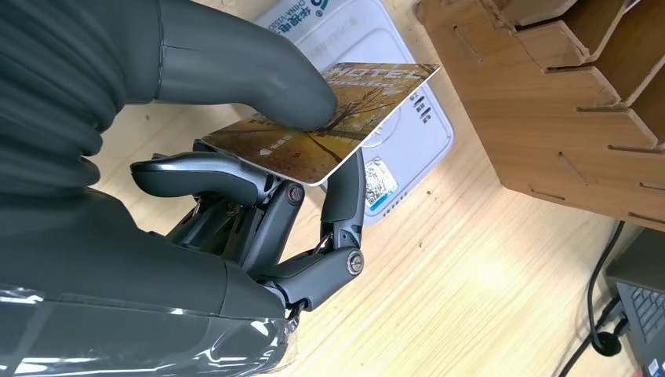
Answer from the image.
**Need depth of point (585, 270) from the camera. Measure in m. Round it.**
0.34 m

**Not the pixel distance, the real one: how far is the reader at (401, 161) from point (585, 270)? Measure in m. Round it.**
0.28 m

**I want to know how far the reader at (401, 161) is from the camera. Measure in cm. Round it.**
19 cm

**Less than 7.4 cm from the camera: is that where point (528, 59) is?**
No

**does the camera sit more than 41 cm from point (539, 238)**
No

